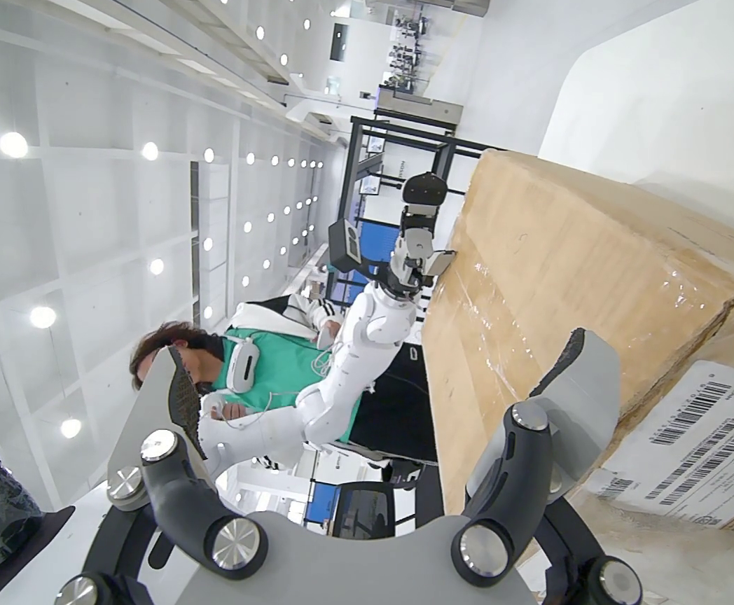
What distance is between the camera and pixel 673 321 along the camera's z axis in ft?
0.341

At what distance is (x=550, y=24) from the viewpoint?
2.249m

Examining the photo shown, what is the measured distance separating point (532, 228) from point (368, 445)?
0.976 meters

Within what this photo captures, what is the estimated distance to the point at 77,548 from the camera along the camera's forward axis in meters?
0.370

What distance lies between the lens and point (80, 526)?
15.53 inches

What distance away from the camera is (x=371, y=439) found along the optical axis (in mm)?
1043

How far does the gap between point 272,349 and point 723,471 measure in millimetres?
983

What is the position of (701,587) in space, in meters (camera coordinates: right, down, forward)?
(0.181, 0.154, 0.151)

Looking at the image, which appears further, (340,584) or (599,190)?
(599,190)

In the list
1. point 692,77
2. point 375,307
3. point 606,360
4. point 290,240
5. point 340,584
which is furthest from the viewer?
point 290,240

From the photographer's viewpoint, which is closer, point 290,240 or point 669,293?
point 669,293

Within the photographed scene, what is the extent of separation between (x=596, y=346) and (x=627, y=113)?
16.90 inches

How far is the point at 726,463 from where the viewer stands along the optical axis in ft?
0.400

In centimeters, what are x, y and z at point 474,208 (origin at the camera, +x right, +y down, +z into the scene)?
(10.7, -9.5, 34.7)

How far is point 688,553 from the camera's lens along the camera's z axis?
5.93 inches

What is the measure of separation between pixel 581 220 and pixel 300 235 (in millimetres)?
6730

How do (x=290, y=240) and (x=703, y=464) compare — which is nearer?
(x=703, y=464)

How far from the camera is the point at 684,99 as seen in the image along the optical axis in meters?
0.286

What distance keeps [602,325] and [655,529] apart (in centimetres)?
11.5

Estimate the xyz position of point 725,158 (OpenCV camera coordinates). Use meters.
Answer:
(0.277, -0.113, 0.238)

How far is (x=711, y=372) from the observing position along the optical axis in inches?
3.89

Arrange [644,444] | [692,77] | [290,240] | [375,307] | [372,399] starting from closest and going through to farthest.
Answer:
1. [644,444]
2. [692,77]
3. [375,307]
4. [372,399]
5. [290,240]

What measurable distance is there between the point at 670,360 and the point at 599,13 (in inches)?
95.40
